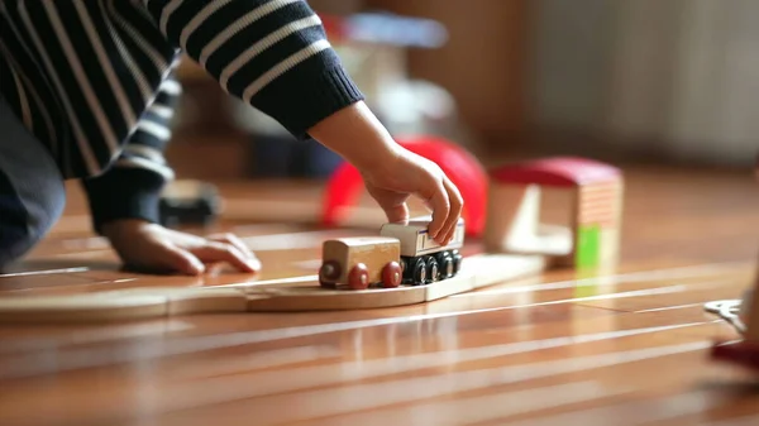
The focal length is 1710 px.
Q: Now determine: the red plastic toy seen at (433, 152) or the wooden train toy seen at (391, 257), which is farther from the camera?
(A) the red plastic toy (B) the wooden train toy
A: A
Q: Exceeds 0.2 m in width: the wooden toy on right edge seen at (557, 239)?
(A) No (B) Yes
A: A
